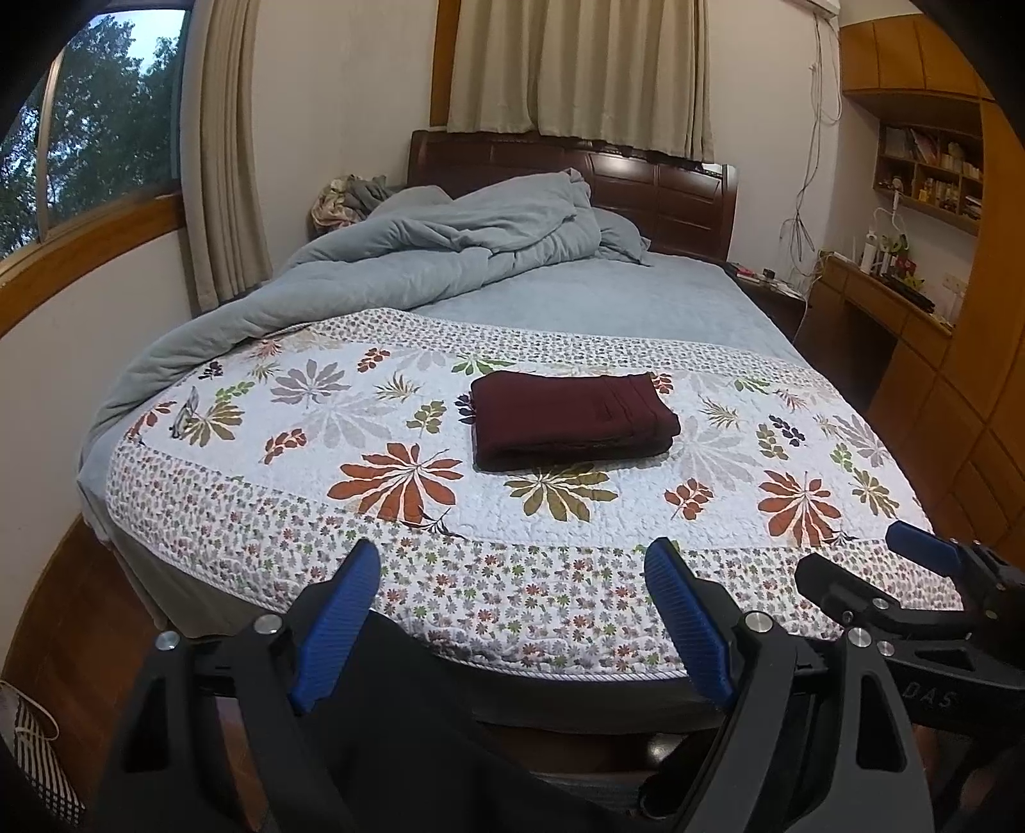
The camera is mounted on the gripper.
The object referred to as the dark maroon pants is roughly 31 cm long.
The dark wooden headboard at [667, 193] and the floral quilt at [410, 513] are 211 cm apart.
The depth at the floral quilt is 46 cm.
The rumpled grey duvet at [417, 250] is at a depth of 117 cm.
